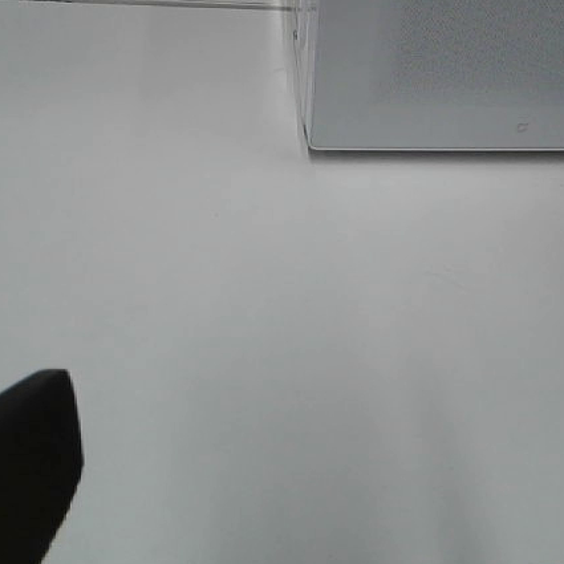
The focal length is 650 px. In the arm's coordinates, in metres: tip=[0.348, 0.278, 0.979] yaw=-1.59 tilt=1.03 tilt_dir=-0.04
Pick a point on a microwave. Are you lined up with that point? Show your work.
Microwave: pixel (520, 48)
Where the gripper would land if it went straight down: below the picture
Gap right in the picture ~ 0.135 m
Gap up in the picture ~ 0.350 m
Picture right, in the arm's axes = (cos(yaw), sin(yaw)) = (cos(-1.59), sin(-1.59)) = (-0.019, -1.000)
Picture up, in the arm's axes = (-sin(yaw), cos(yaw)) = (1.000, -0.019)
Move = gap right * picture right + gap up * picture up = 0.135 * (-0.019, -1.000) + 0.350 * (1.000, -0.019) = (0.347, -0.142) m
New position = tip + move = (0.348, 0.278) + (0.347, -0.142) = (0.695, 0.136) m
Distance to move = sqrt(0.347**2 + (-0.142)**2) = 0.375 m
Lined up (within 0.02 m)? 0.375 >= 0.02, so no
